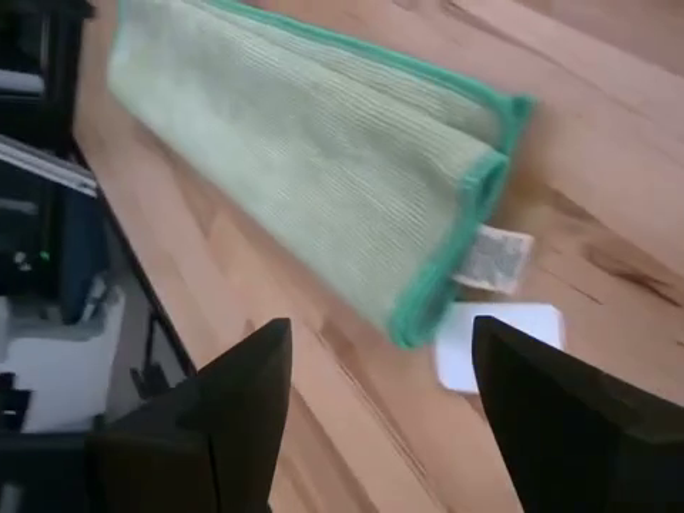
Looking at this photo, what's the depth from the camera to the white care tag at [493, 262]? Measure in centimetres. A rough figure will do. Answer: 18
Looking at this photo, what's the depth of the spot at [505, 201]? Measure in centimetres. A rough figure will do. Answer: 17
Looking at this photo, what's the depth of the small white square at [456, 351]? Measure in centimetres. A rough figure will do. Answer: 19
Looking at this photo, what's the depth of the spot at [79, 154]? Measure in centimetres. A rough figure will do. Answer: 56
